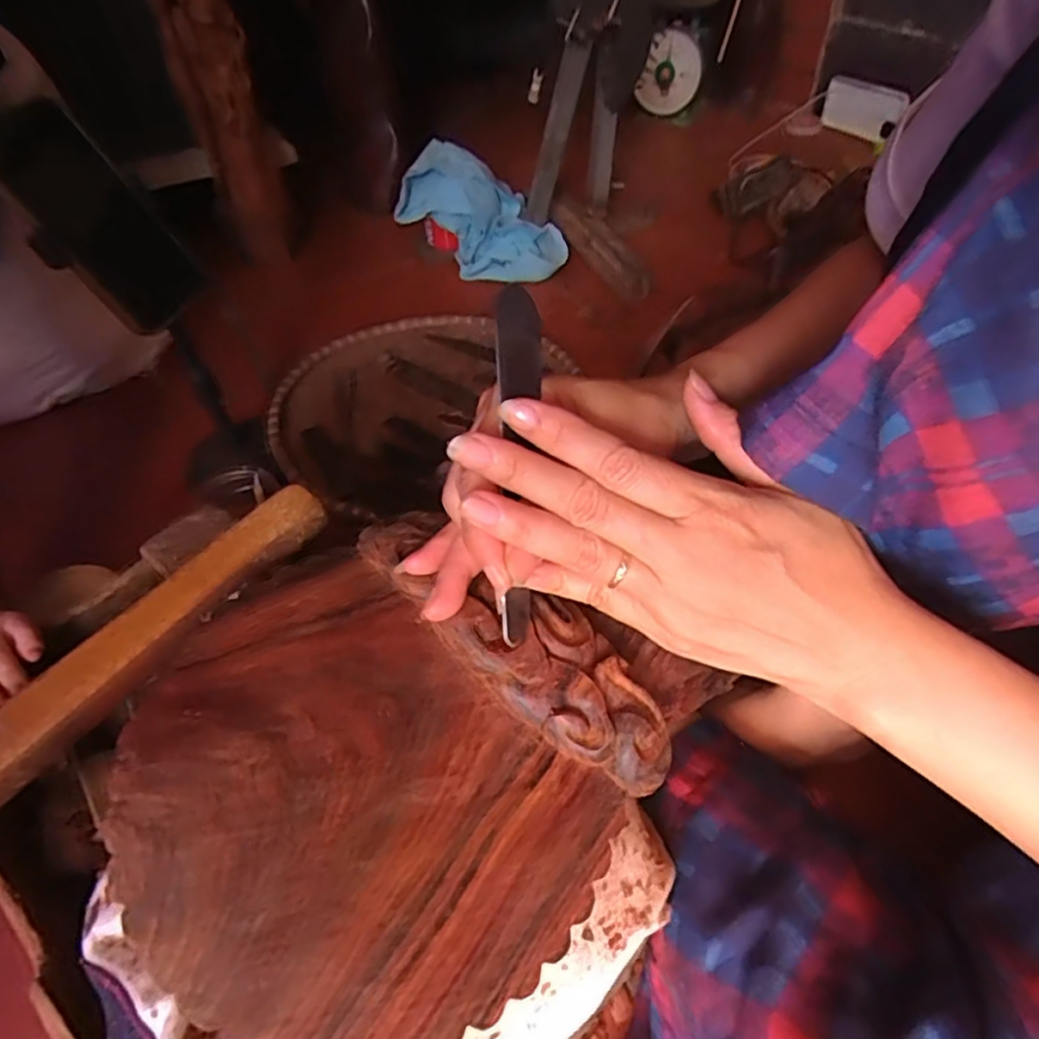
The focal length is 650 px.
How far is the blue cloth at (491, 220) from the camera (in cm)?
90.2
